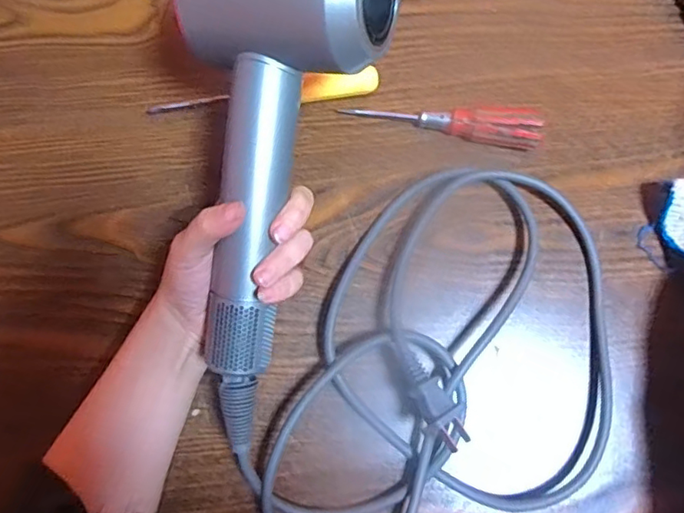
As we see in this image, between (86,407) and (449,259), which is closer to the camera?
(86,407)

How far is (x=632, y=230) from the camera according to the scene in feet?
1.283

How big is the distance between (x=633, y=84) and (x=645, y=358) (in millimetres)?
193

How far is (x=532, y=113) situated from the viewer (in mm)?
387

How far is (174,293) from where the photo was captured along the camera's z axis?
31.8cm

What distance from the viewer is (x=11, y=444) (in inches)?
14.70

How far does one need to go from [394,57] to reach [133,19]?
7.84 inches

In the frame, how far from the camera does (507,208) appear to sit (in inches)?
15.34

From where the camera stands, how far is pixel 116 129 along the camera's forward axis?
397mm

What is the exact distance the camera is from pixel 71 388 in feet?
1.233

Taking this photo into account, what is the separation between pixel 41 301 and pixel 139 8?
0.227m

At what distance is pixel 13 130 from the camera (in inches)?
15.48

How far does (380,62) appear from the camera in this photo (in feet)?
1.318

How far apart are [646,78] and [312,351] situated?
31.0 centimetres

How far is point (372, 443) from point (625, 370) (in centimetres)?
17.1

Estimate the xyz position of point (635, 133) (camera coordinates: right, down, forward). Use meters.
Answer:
(0.208, -0.089, 0.401)

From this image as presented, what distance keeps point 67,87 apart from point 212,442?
10.85 inches

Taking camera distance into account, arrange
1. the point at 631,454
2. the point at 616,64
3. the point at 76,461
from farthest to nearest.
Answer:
1. the point at 616,64
2. the point at 631,454
3. the point at 76,461

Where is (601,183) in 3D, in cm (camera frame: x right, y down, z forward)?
(18.1, -5.2, 39.5)

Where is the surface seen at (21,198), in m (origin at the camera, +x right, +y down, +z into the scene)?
(-0.230, -0.042, 0.388)

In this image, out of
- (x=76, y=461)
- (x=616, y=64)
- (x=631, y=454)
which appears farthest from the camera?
(x=616, y=64)

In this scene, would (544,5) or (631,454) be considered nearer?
(631,454)

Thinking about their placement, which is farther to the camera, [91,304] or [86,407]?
[91,304]
